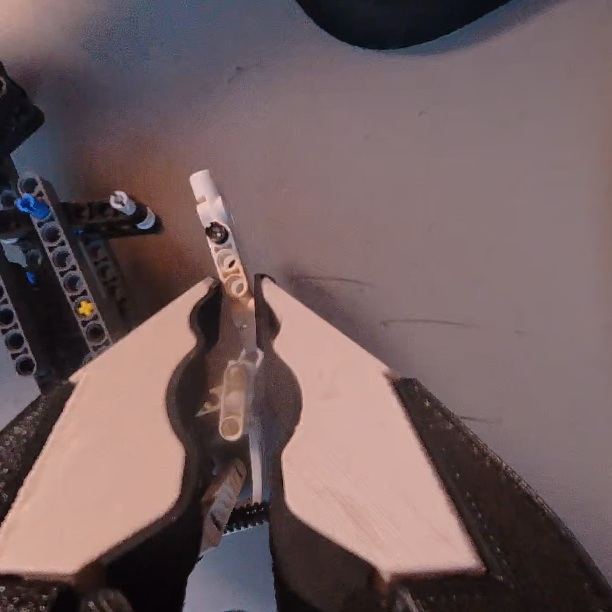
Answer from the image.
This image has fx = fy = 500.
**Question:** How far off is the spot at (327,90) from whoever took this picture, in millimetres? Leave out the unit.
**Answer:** 219

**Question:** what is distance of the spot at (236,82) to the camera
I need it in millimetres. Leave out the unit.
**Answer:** 219

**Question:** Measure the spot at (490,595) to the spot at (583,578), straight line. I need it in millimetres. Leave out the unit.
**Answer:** 13

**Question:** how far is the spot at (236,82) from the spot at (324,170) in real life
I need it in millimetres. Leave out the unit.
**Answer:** 55

